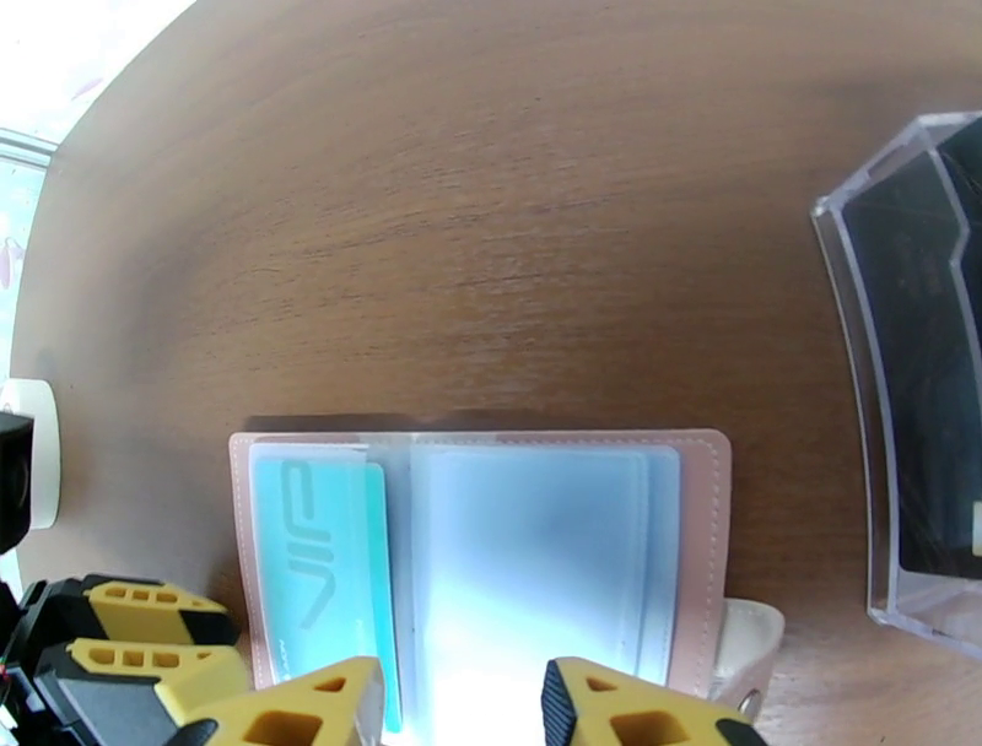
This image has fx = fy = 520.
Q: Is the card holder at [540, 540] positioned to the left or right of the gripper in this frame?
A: right
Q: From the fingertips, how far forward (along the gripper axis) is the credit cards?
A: around 55 millimetres
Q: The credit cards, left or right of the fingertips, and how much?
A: left 53 millimetres
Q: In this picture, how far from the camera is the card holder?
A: around 127 millimetres
